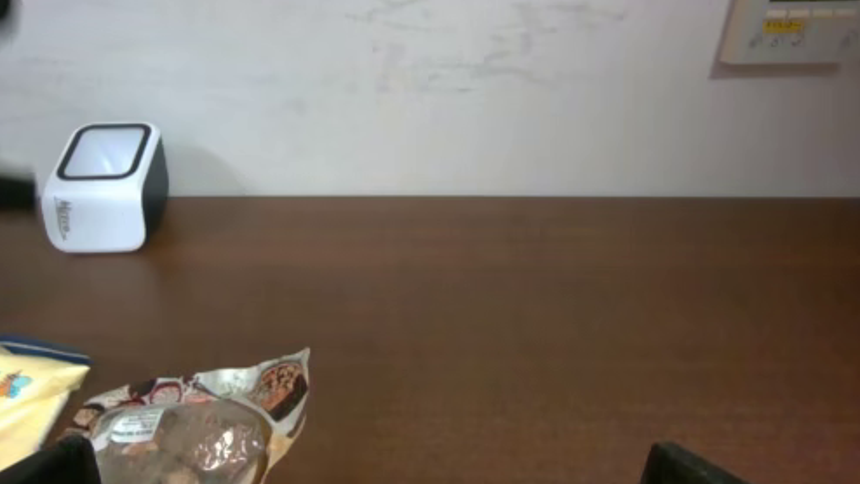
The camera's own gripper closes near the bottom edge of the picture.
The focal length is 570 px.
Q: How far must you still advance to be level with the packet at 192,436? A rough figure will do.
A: 6 inches.
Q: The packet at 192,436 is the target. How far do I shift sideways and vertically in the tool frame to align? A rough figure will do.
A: Left 4 inches, down 5 inches.
